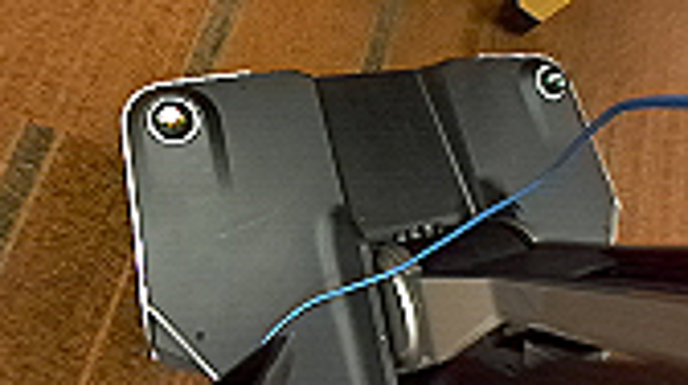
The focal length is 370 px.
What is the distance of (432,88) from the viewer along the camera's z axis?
0.544 meters

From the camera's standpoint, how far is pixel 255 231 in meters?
0.410

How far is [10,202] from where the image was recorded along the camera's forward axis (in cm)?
60.0

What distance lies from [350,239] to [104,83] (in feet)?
1.811

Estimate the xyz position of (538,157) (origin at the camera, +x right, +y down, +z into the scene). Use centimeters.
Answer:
(28.6, -5.1, 54.5)

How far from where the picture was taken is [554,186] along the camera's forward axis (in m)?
0.541

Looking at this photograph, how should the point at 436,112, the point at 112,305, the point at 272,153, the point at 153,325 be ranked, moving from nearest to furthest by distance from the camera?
the point at 153,325 → the point at 272,153 → the point at 436,112 → the point at 112,305

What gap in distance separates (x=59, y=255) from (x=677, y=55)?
5.226ft

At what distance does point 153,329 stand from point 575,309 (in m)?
0.367

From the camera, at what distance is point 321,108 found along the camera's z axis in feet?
1.499

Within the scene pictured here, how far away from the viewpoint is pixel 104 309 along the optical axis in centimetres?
61.4

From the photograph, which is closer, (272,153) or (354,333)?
(354,333)

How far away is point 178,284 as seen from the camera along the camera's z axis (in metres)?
0.382

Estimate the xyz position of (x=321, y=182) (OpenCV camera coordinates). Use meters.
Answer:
(-0.026, -0.012, 0.439)

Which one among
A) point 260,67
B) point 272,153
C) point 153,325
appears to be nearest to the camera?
point 153,325

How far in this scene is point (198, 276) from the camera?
38.8 cm

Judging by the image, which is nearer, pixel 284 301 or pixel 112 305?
pixel 284 301

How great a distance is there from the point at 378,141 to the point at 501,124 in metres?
0.186

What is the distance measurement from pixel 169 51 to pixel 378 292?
1.988 feet

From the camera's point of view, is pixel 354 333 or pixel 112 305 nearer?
pixel 354 333

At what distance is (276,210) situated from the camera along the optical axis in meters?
0.420

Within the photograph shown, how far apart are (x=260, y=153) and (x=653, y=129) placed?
1.132 m

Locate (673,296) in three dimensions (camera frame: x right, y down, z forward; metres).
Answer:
(0.149, 0.047, 0.168)
